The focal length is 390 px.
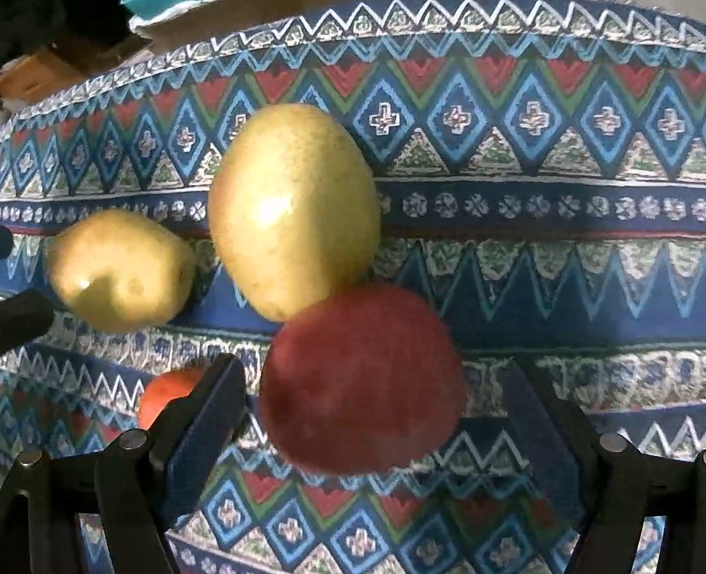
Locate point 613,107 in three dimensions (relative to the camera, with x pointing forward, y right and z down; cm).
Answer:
(13.9, 12.1, -8.2)

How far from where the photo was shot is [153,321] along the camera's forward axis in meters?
0.171

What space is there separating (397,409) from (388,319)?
2.8 cm

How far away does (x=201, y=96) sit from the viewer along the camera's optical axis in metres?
0.183

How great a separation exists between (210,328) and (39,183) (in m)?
0.199

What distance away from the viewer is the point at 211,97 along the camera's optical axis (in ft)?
0.598

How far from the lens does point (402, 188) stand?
0.566 feet

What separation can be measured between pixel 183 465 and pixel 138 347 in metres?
0.159

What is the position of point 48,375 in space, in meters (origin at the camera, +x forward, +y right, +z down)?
(0.215, -0.219, 0.068)

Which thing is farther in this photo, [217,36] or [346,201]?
[217,36]

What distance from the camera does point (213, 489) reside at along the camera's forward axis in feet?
0.616

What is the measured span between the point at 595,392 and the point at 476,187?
0.350 ft

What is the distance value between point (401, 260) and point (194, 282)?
110 millimetres

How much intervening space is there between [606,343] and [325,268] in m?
0.124

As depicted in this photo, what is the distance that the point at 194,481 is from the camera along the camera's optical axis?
0.251ft

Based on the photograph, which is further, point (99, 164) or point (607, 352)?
point (99, 164)

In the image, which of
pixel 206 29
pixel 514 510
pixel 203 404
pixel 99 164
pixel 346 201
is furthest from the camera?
pixel 206 29

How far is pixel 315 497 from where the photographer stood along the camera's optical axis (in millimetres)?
174

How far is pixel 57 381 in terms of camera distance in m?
0.214

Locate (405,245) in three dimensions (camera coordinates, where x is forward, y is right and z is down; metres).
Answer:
(0.172, 0.023, -0.018)

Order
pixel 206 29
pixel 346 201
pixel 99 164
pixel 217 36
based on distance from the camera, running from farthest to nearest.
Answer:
1. pixel 206 29
2. pixel 99 164
3. pixel 217 36
4. pixel 346 201

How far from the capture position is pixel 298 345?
0.384ft

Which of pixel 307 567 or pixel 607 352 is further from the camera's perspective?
pixel 307 567
